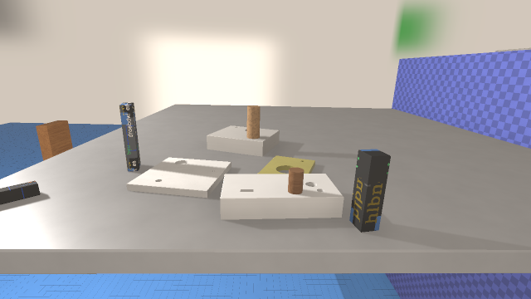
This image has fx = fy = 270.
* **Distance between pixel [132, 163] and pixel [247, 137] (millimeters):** 233
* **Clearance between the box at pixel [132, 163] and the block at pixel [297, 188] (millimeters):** 180
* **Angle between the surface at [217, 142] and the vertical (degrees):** 0
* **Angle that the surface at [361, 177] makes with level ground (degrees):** 90
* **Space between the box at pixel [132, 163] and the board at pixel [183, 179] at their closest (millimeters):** 30
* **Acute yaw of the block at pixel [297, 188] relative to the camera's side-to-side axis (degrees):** 4
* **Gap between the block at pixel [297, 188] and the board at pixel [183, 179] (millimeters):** 19
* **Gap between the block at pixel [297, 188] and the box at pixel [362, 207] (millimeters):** 11
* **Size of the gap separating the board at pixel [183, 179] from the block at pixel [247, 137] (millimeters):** 85
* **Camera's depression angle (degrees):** 17
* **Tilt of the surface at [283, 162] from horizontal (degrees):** 2
